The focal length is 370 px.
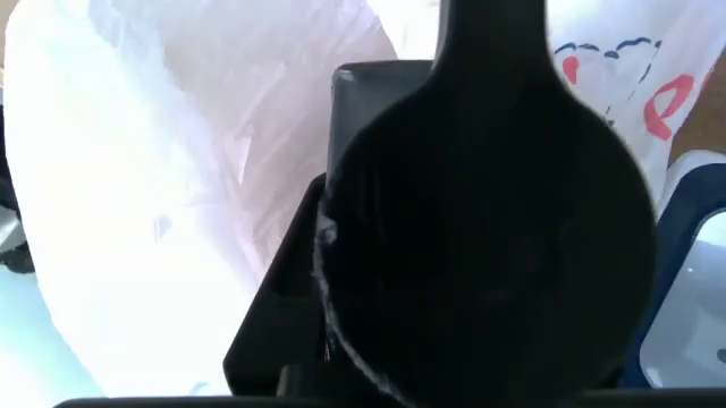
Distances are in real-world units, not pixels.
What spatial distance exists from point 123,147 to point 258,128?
8.9cm

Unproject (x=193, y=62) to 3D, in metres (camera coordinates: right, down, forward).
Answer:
(-0.100, -0.085, 0.219)

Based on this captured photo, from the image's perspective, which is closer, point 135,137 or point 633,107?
point 633,107

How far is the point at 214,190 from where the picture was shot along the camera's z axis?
8.01 inches

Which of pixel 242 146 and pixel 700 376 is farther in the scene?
pixel 242 146

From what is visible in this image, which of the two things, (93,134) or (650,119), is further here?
(93,134)

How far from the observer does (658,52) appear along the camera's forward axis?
10.6 centimetres

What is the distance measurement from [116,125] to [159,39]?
59 mm

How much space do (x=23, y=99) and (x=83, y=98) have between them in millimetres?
22

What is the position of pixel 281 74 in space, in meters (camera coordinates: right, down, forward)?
(-0.056, -0.091, 0.257)

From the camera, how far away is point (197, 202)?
195 mm

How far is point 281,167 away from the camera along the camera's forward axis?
26.1 cm

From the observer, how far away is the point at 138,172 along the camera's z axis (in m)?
0.183

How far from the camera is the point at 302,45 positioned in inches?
10.10

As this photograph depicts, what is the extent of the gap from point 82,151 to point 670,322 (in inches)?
9.38

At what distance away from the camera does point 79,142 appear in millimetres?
169

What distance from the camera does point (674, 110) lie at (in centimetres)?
9.6
